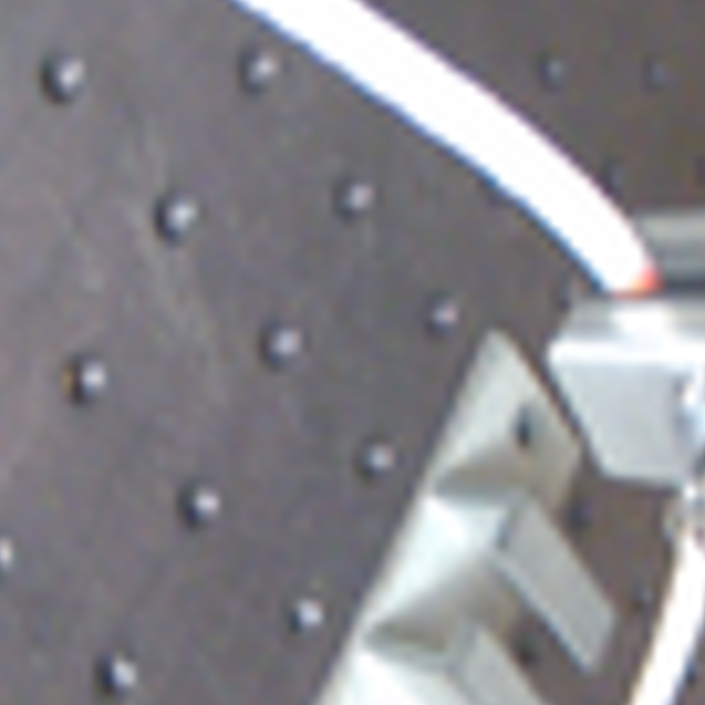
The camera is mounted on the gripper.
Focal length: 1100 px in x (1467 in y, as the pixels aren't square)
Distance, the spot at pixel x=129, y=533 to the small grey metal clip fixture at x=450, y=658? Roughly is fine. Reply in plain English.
Somewhere around 5 cm.
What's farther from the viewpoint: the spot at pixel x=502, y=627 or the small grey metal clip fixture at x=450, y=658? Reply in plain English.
The spot at pixel x=502, y=627 is further away.
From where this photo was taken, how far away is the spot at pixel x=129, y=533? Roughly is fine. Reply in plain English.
The camera is 17 cm from the spot at pixel x=129, y=533.
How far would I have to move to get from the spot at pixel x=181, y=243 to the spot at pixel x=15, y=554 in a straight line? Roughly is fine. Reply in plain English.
5 cm
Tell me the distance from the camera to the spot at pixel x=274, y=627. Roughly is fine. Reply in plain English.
Maybe 18 cm.
